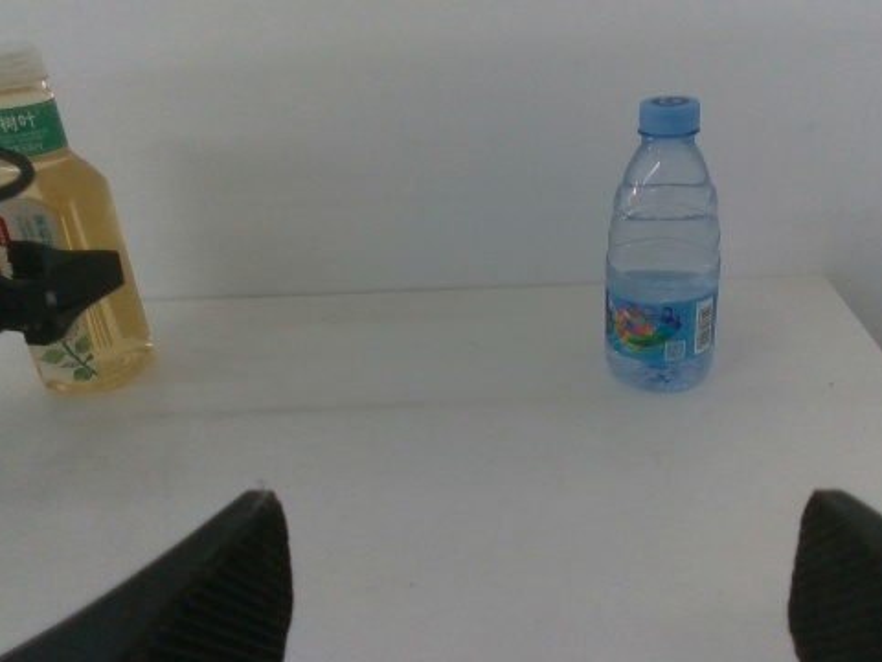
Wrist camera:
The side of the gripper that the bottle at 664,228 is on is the right.
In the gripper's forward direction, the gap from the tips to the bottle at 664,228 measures 0.351m.
